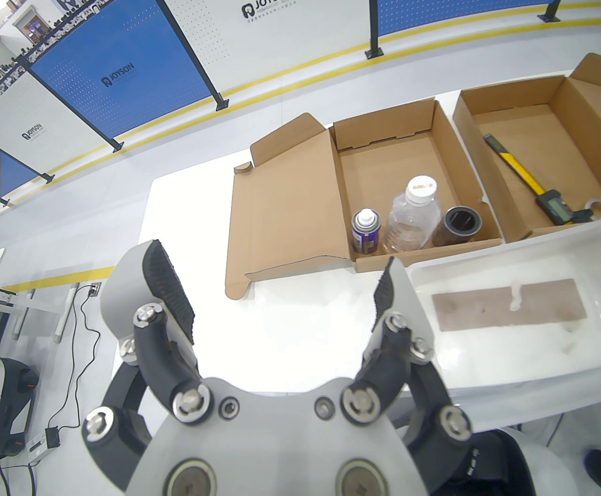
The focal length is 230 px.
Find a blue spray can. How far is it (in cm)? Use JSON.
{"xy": [366, 233], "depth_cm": 35.0}
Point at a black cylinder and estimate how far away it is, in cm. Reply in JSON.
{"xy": [462, 225], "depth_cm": 33.6}
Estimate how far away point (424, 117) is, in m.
0.451
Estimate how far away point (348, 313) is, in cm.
39.5
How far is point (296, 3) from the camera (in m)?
1.596
